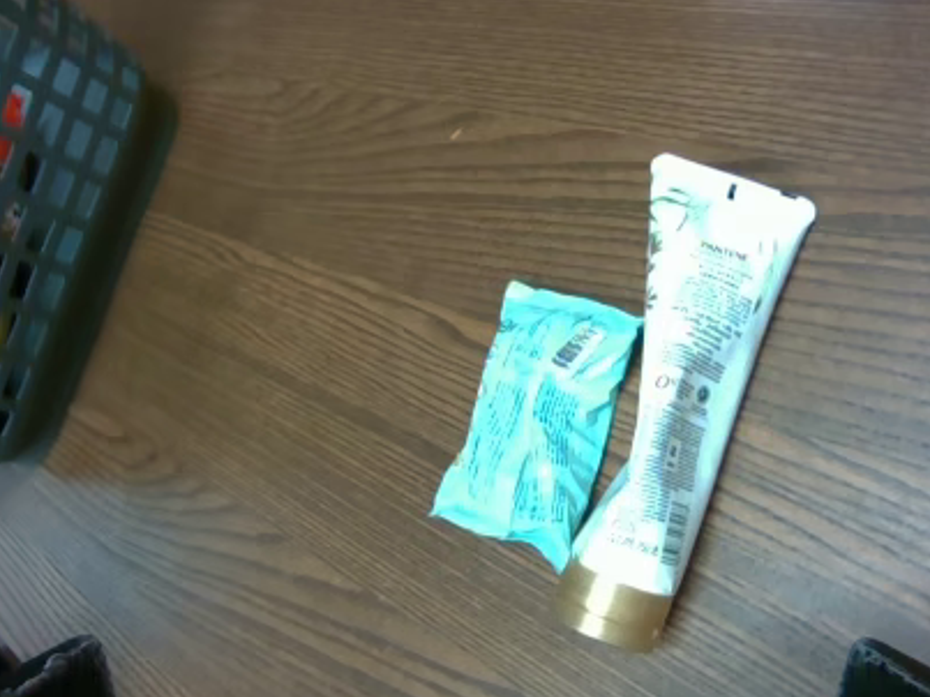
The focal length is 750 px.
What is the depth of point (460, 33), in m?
0.47
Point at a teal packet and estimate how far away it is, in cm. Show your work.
Location: (520, 476)
Endpoints: (499, 537), (578, 298)
Apparent size = sqrt((578 - 499)^2 + (537 - 298)^2) = 252 px
True size: about 12.1 cm
Depth = focal length * true size / apparent size = 750 * 12.1 / 252 = 36.0 cm
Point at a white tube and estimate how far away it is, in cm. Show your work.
Location: (732, 225)
Endpoints: (586, 632), (737, 179)
Apparent size = sqrt((737 - 586)^2 + (632 - 179)^2) = 478 px
True size: about 20.2 cm
Depth = focal length * true size / apparent size = 750 * 20.2 / 478 = 31.7 cm
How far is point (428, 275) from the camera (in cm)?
44.3
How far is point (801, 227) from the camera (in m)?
0.33
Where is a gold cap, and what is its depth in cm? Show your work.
Location: (619, 615)
Endpoints: (559, 589), (662, 630)
Apparent size = sqrt((662 - 559)^2 + (630 - 589)^2) = 111 px
True size: about 4.5 cm
Depth = focal length * true size / apparent size = 750 * 4.5 / 111 = 30.4 cm
